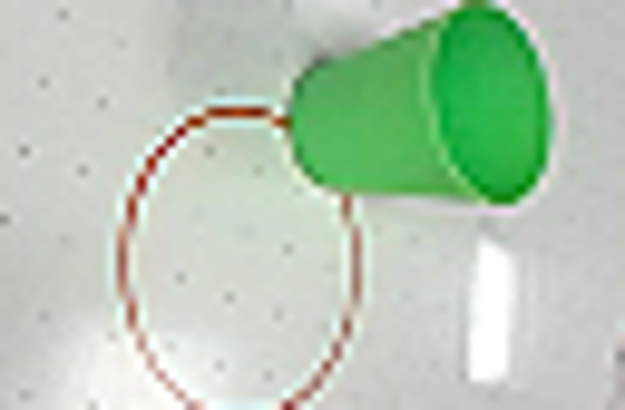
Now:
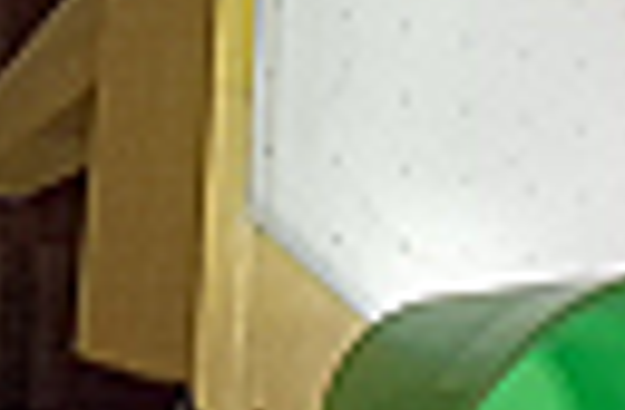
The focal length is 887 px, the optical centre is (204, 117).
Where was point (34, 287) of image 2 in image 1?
out of view
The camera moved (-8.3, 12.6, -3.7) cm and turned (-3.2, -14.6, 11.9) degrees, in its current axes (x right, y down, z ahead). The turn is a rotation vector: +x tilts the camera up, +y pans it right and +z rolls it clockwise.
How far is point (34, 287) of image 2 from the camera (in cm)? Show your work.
In image 1: out of view, so can't triangulate
Estimated depth ≈ 101.0 cm
